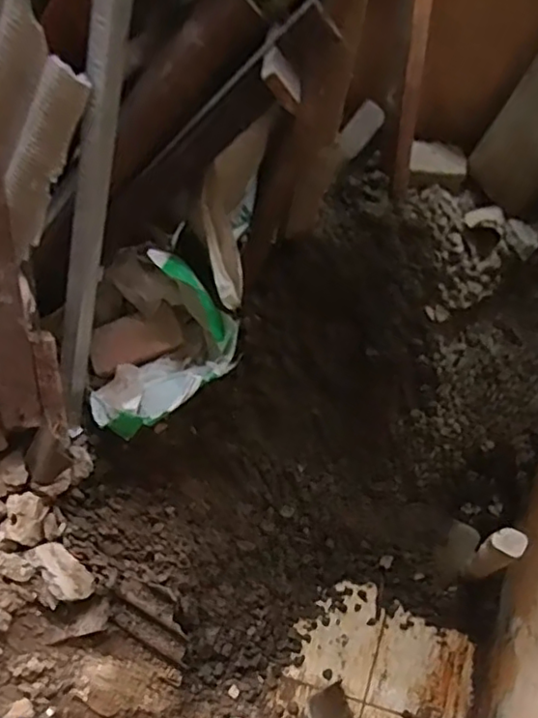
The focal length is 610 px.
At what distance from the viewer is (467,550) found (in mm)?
1371

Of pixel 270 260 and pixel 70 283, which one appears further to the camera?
pixel 270 260

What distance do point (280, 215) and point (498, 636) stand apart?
0.96 m

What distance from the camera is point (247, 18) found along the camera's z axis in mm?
925

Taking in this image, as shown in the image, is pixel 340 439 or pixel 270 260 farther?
pixel 340 439

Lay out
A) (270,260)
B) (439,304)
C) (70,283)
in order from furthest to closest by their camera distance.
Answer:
(439,304) → (270,260) → (70,283)

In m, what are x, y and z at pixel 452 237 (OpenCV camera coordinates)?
(0.361, -0.220, 1.296)

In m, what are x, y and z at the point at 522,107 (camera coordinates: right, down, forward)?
(0.444, -0.417, 1.207)

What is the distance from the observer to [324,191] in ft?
4.13

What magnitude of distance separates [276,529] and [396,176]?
724 mm

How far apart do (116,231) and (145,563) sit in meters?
0.62

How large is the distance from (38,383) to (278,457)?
49.9 cm

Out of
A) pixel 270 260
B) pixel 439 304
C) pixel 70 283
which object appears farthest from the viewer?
pixel 439 304

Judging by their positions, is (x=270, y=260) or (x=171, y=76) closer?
(x=171, y=76)

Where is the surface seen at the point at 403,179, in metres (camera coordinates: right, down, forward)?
(0.242, -0.303, 1.213)

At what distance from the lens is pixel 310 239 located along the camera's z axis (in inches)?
47.16

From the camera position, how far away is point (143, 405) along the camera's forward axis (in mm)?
1102

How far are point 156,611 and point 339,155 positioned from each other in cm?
94.5

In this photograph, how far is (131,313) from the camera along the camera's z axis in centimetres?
121.2

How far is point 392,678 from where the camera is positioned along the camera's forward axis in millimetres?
1231

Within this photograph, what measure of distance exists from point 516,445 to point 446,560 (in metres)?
0.31

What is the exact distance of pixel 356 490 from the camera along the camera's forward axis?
54.25 inches

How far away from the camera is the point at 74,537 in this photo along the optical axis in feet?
3.92
